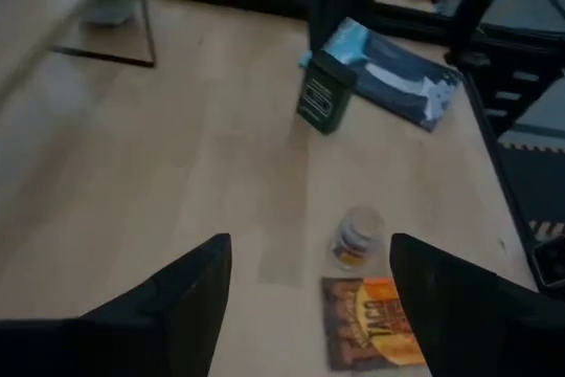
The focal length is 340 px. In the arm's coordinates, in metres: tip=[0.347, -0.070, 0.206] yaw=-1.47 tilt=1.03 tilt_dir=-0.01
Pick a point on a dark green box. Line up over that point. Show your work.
Dark green box: pixel (325, 94)
Spot straight below the gripper: (252, 375)
Offset right in the picture ≈ 0.063 m
Offset up in the picture ≈ 0.277 m
Picture right, in the arm's axes = (cos(yaw), sin(yaw)) = (cos(-1.47), sin(-1.47)) = (0.101, -0.995)
Picture up, in the arm's axes = (-sin(yaw), cos(yaw)) = (0.995, 0.101)
Move = offset right × picture right + offset up × picture up = 0.063 × (0.101, -0.995) + 0.277 × (0.995, 0.101) = (0.282, -0.035) m
New position = tip + move = (0.347, -0.070) + (0.282, -0.035) = (0.629, -0.105) m
Distance to move = √(0.282² + (-0.035)²) = 0.284 m
Lined up before the move (within 0.02 m)? 0.284 ≥ 0.02, so no
